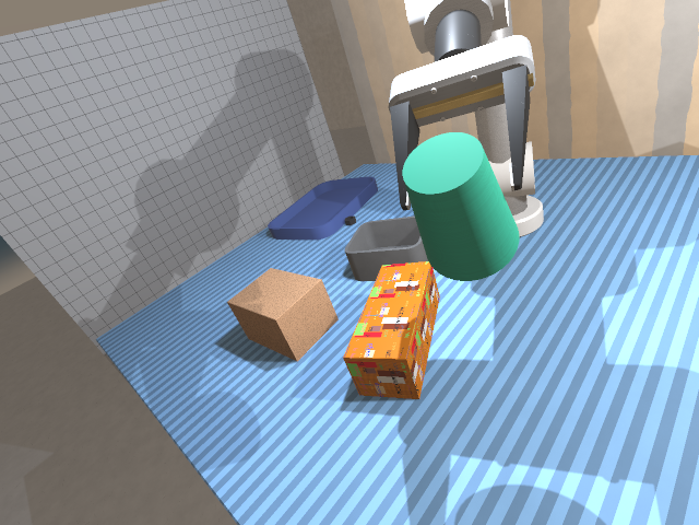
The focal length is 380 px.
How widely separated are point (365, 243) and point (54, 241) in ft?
2.368

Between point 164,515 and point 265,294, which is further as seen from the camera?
point 164,515

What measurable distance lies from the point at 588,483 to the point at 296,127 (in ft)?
3.999

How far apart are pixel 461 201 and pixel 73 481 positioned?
1.890 metres

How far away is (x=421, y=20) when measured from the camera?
41.8 cm

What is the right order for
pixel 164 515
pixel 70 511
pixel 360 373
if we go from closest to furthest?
pixel 360 373 → pixel 164 515 → pixel 70 511

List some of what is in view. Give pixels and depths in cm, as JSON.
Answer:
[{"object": "box", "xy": [394, 333], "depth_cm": 47.3}, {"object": "bin", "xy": [383, 240], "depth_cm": 79.3}, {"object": "cup", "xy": [460, 208], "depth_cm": 24.1}]

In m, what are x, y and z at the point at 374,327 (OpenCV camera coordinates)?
(0.031, 0.083, 0.493)

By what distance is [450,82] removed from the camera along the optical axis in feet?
1.079

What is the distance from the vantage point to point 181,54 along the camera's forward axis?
1013 mm

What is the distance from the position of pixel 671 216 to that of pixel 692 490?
17.92 inches

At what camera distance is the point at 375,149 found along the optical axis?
1384 mm

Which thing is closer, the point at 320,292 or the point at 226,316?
the point at 320,292

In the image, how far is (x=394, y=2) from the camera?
1.039 m

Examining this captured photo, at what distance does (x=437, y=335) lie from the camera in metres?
0.547

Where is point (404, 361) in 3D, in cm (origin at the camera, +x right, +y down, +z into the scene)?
(6.2, 11.2, 43.5)

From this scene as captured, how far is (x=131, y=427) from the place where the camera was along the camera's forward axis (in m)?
1.634

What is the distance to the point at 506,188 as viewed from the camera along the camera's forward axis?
0.656 meters
